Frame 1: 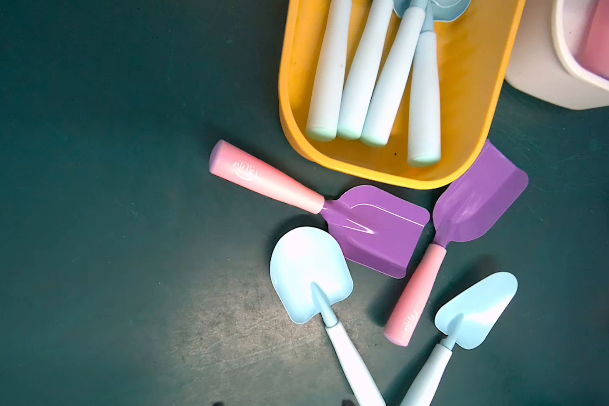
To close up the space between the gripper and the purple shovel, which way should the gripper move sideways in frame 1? right
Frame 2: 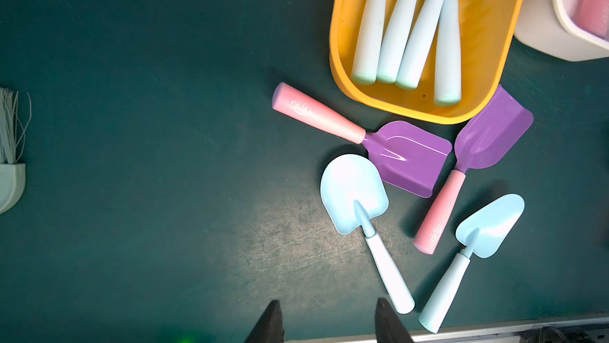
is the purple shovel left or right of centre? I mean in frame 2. right
